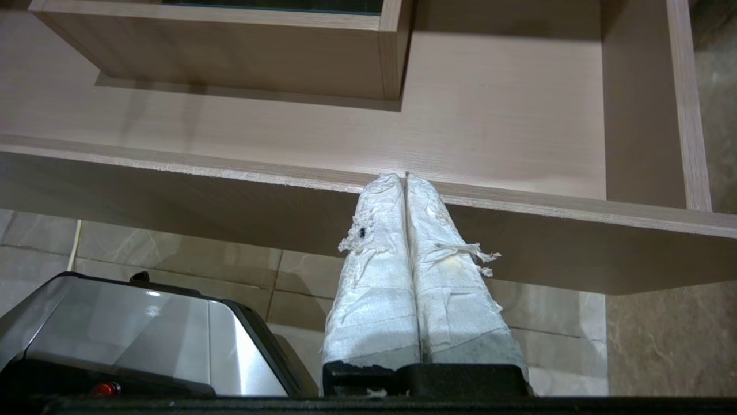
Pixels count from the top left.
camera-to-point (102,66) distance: 512 millimetres
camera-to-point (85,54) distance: 493 millimetres
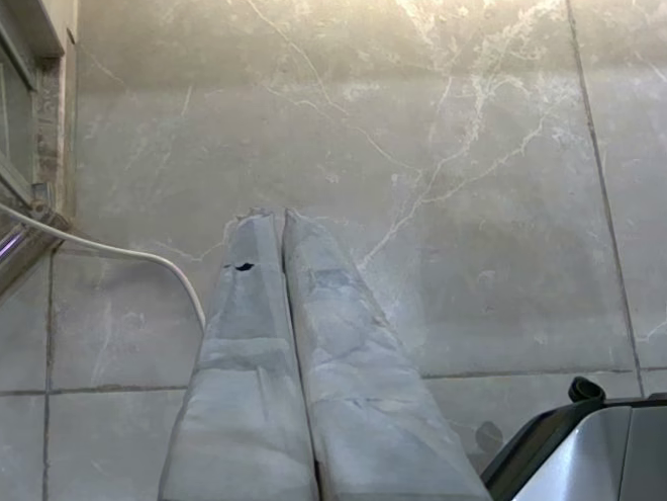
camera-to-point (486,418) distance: 655 millimetres
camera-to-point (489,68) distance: 752 millimetres
